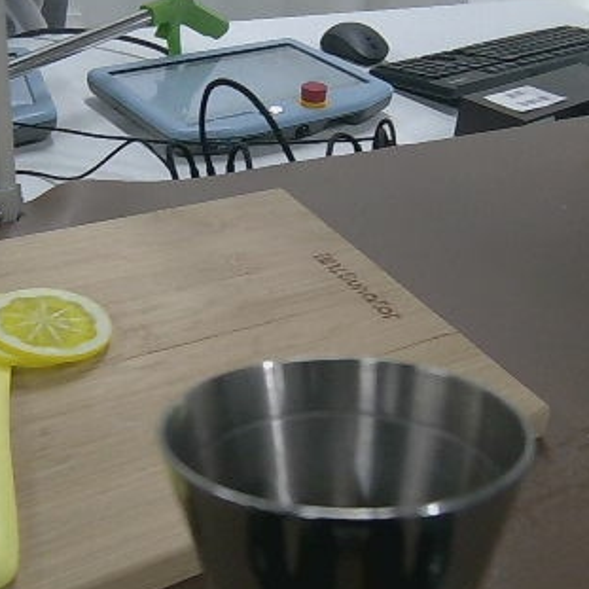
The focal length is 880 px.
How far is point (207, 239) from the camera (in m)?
0.498
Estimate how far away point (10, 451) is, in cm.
33.1
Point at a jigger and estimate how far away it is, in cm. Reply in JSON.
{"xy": [345, 485], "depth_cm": 13.5}
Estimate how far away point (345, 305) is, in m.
0.447
